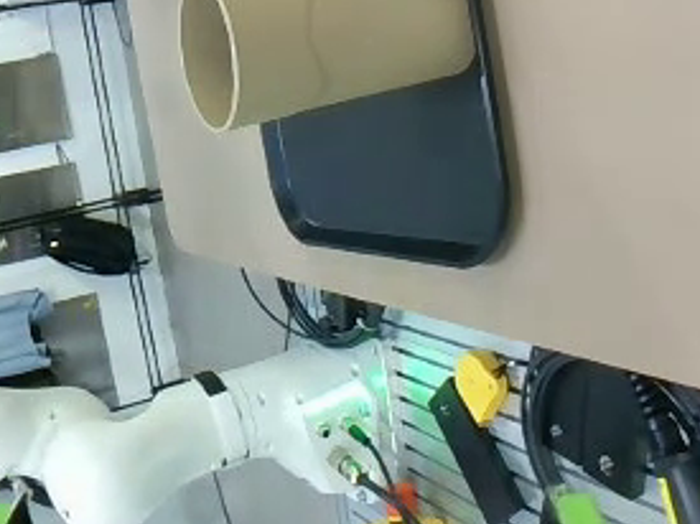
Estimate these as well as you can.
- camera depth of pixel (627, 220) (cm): 45.7
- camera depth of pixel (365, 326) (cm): 103.7
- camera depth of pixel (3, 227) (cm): 411.0
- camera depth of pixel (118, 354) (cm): 444.8
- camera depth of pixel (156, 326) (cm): 453.0
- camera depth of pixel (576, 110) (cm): 47.2
